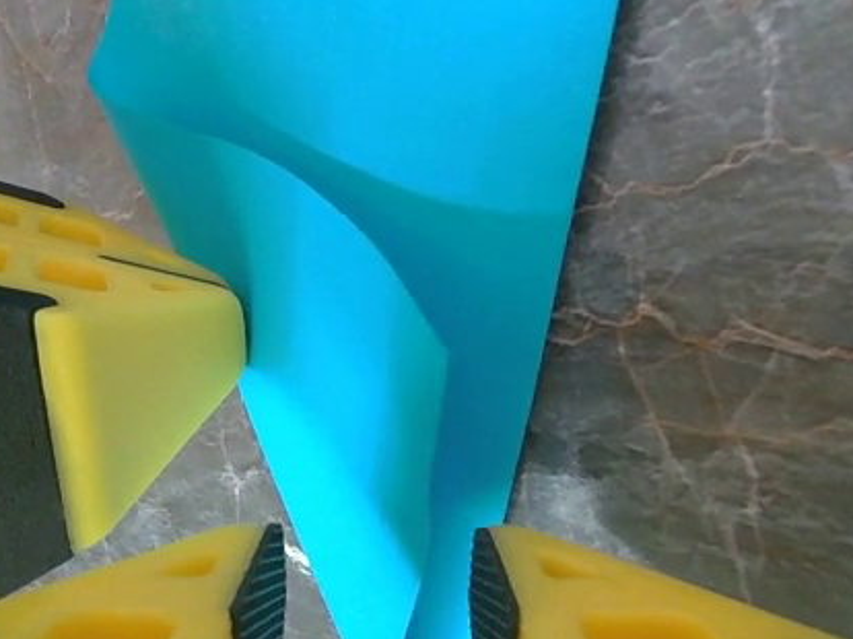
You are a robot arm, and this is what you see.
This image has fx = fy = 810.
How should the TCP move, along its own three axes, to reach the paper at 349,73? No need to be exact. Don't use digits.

left: four millimetres, up: forty-seven millimetres, forward: forty-three millimetres

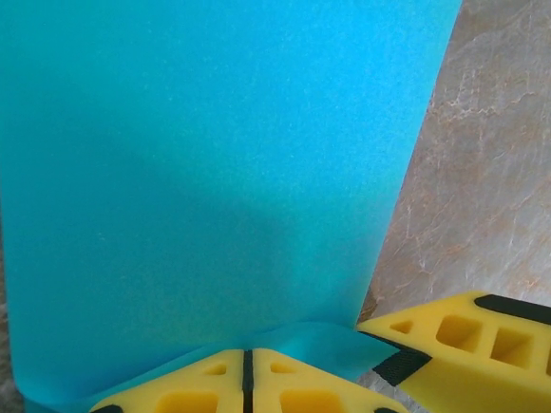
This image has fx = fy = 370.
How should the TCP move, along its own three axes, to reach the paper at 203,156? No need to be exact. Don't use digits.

left: eight millimetres, up: fifty-four millimetres, back: three millimetres

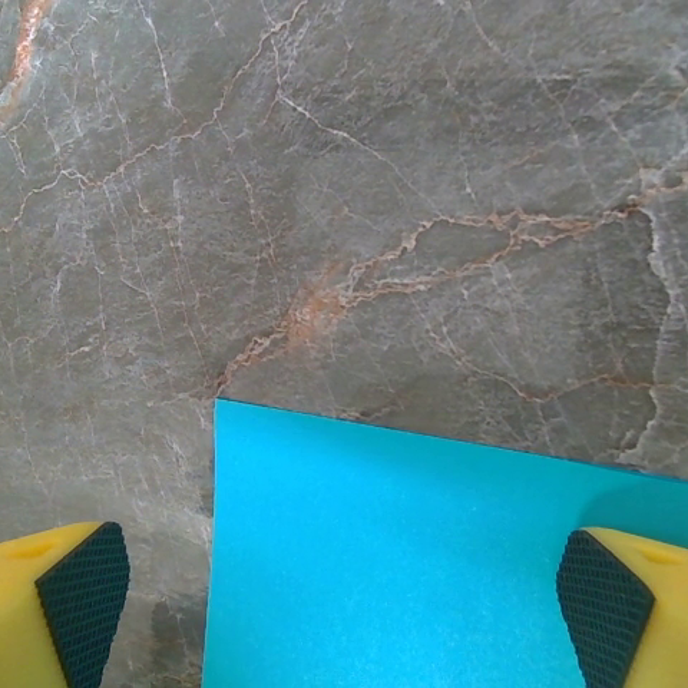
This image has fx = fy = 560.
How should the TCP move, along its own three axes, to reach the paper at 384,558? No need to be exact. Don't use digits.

right: eight millimetres, down: fourteen millimetres, forward: twelve millimetres

